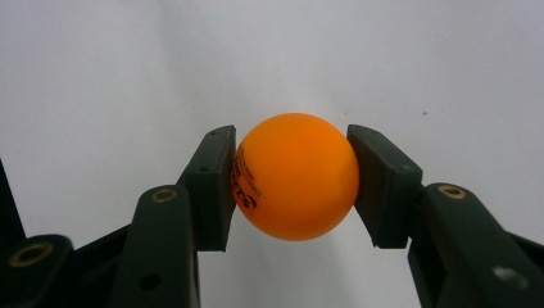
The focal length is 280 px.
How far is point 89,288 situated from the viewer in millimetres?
61

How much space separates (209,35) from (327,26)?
0.082 meters

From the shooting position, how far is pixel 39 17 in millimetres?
211

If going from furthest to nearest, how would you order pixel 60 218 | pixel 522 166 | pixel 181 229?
pixel 60 218 > pixel 522 166 > pixel 181 229

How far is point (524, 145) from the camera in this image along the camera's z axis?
0.173 m

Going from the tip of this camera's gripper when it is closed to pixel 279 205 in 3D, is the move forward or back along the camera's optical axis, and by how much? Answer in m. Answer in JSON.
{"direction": "back", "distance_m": 0.028}

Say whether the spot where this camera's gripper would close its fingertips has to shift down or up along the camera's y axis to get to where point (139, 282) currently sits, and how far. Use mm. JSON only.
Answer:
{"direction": "down", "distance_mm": 16}

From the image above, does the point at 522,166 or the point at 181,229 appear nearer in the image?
the point at 181,229

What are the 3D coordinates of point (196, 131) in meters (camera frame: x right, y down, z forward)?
(-0.052, -0.015, 0.195)

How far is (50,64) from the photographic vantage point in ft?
0.683

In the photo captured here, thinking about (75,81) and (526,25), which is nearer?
(526,25)

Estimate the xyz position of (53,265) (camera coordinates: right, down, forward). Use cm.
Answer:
(-4.2, 2.1, 5.3)

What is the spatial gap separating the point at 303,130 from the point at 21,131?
9.12 inches

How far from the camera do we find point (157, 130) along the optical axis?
0.198m

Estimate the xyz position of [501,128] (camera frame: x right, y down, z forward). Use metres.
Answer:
(0.145, -0.016, 0.174)

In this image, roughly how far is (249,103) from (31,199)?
178 mm

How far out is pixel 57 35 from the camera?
209 mm

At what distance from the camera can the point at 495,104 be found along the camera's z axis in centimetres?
17.5

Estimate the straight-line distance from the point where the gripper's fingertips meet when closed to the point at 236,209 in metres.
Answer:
0.090

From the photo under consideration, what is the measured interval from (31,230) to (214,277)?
143mm

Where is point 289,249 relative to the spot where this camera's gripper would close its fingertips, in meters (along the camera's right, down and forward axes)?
(0.003, 0.057, 0.073)

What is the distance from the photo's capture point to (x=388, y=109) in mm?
182

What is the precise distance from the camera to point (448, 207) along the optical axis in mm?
66

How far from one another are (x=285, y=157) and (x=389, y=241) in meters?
0.040

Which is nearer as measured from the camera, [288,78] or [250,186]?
[250,186]

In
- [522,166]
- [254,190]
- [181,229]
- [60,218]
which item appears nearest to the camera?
[181,229]

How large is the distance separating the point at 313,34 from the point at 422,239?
15.6cm
